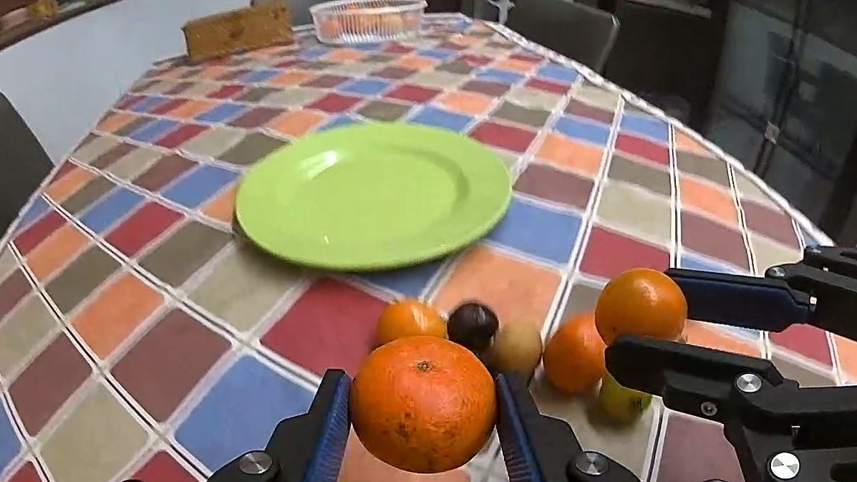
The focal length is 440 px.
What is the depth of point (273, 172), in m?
0.365
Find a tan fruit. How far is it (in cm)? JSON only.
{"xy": [514, 349], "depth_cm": 21.5}
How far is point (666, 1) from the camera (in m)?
1.804
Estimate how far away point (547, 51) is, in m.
0.763
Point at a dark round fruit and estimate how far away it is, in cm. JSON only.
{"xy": [472, 324], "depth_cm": 22.9}
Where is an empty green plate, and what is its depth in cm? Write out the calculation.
Position in the image: (372, 207)
Edge pixels: (234, 200), (513, 194)
Span in the image = √((513 − 234)² + (200 − 194)²) = 279 px
Actual span ≈ 21.8 cm
Distance from the camera = focal length × actual span ÷ span in the image = 440 × 21.8 ÷ 279 = 34.4 cm
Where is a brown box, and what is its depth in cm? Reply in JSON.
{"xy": [238, 30], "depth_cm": 82.0}
